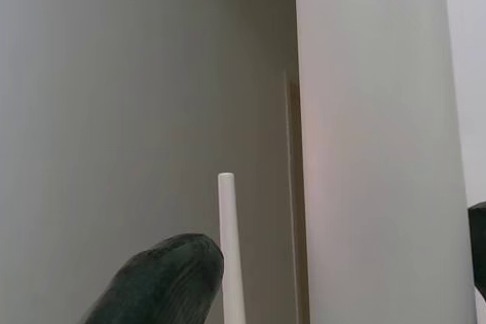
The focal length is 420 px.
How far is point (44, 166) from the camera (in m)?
0.772
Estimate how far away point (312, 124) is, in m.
0.087
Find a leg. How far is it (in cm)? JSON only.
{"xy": [384, 221], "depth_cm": 8.1}
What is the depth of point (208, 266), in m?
0.091
